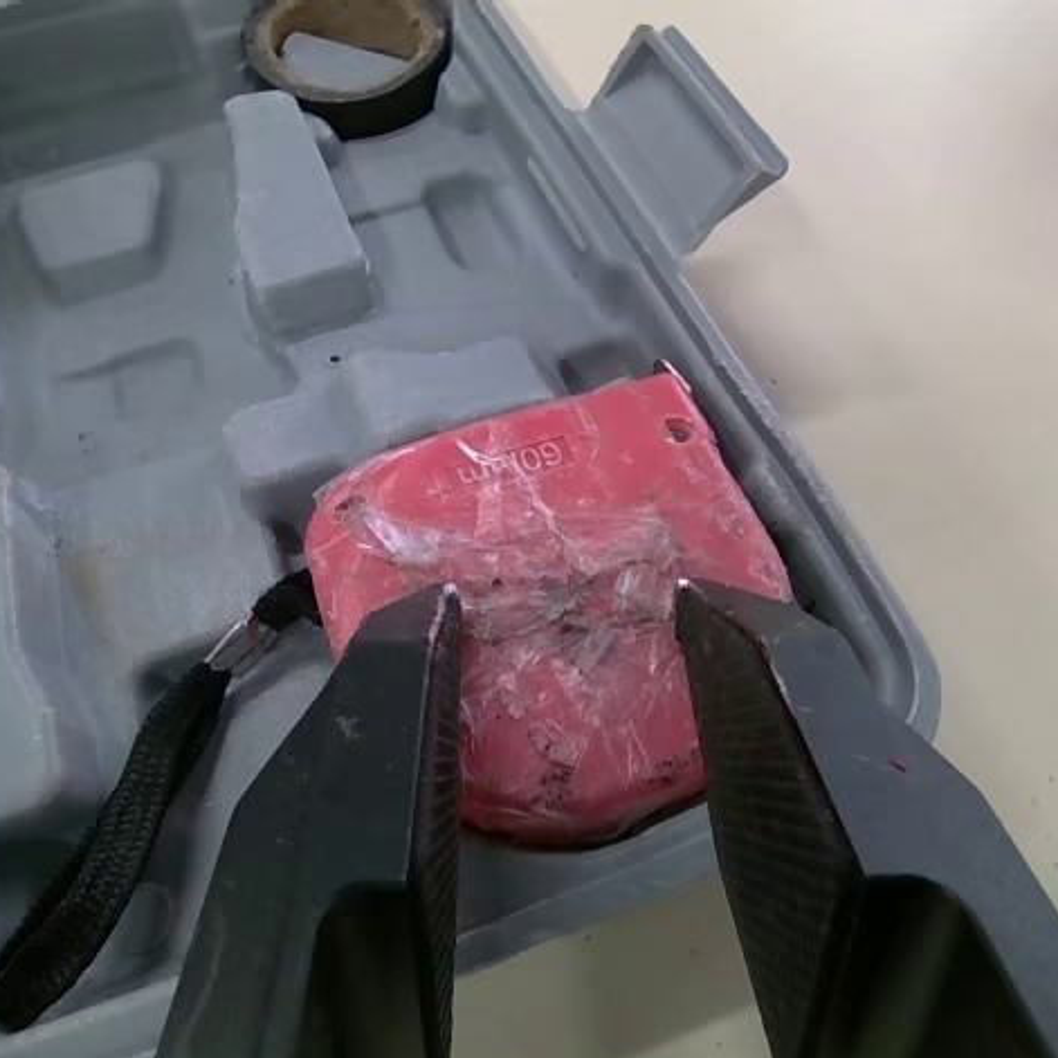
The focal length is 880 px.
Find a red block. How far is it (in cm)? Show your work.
Pixel: (564, 515)
Edges: (468, 427), (659, 808)
Size in the image = sqrt((659 - 468)**2 + (808 - 427)**2) = 426 px
Physical size ~ 5.4 cm
Depth = focal length * physical size / size in the image = 880 * 5.4 / 426 = 11.2 cm
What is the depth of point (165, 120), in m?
0.174
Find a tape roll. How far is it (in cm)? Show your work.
Pixel: (398, 99)
Edges: (252, 69), (443, 69)
Size in the image = 443 - 252 = 191 px
Physical size ~ 3.8 cm
Depth = focal length * physical size / size in the image = 880 * 3.8 / 191 = 17.5 cm
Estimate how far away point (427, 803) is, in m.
0.065
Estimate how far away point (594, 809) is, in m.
0.095
